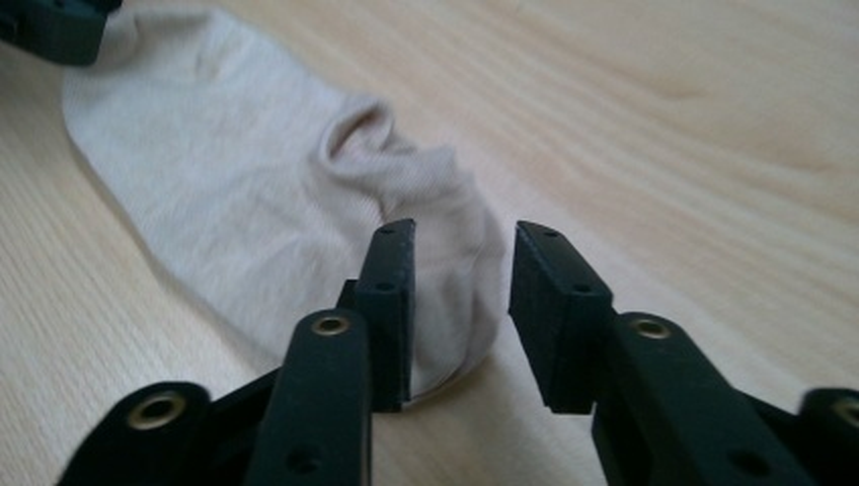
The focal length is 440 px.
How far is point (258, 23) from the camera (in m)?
0.202
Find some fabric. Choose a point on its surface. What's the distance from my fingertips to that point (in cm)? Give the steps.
Where the fingertips would meet: at (463, 268), depth ~ 11.2 cm
Fabric: at (254, 165), depth ~ 14.3 cm
Ahead = object depth - fingertip depth = 14.3 - 11.2 = 3.1 cm
Right of the fingertips ~ -6.6 cm
Down from the fingertips ~ -3.2 cm
Total distance = sqrt(ahead**2 + right**2 + down**2) = sqrt(3.1**2 + (-6.6)**2 + (-3.2)**2) = 8.0 cm
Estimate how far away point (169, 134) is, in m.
0.155
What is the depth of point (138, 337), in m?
0.129
